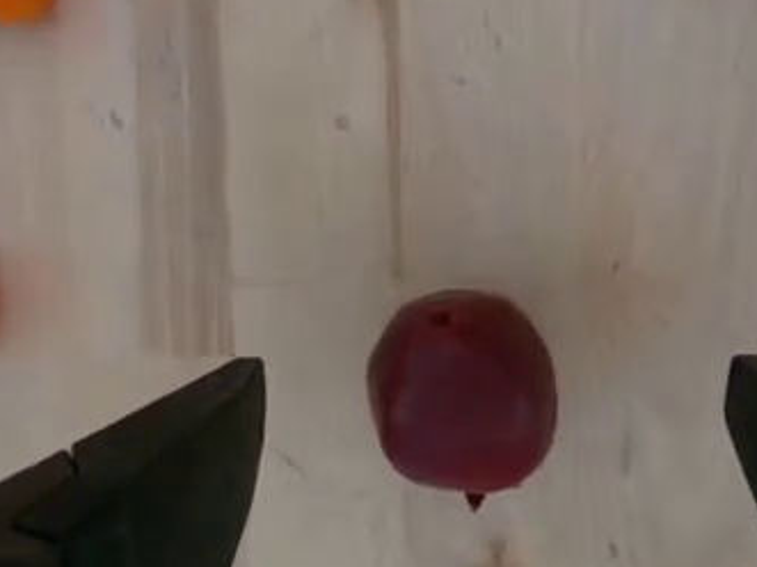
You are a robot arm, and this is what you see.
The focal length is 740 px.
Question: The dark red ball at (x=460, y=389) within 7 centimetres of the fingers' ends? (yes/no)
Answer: Yes.

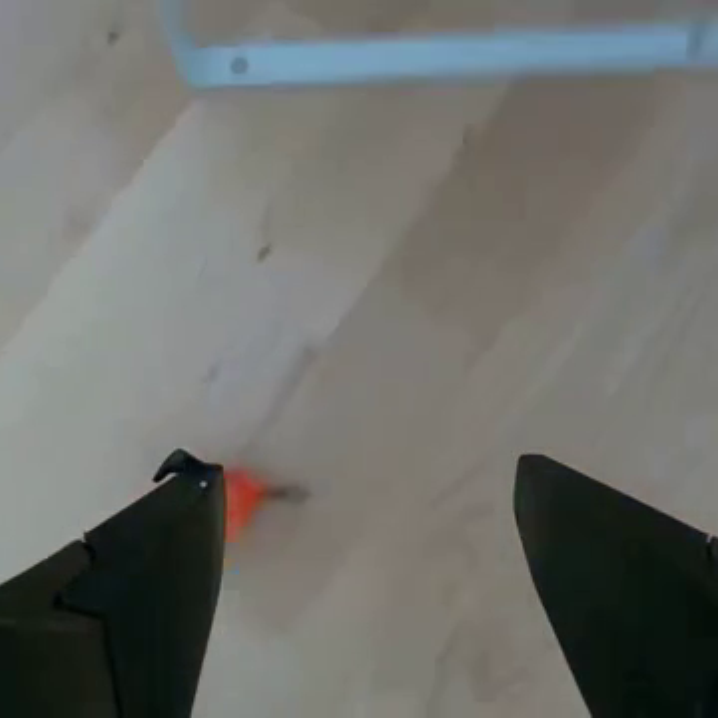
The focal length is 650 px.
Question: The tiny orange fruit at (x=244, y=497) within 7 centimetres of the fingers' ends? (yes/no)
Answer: No.

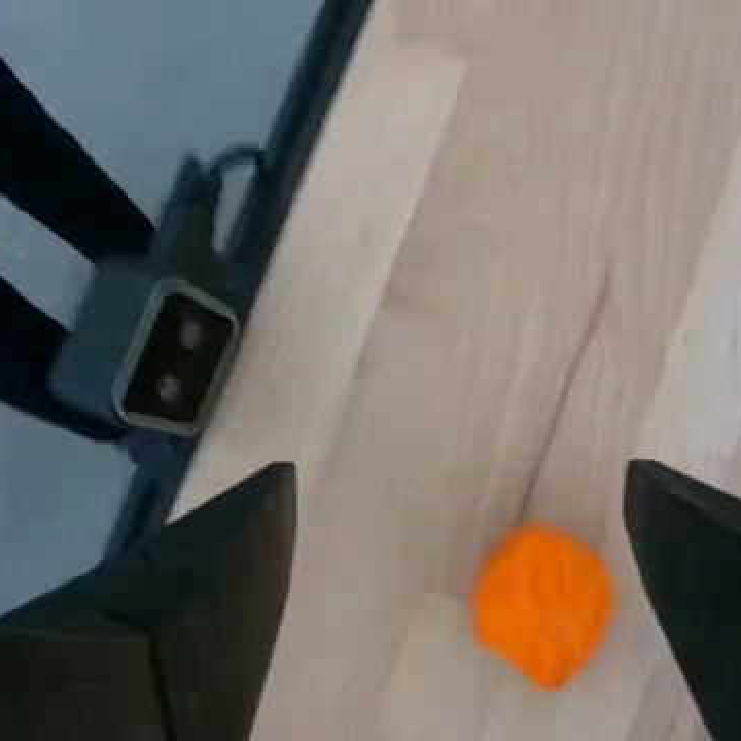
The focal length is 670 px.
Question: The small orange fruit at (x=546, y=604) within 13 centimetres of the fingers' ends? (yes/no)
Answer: Yes.

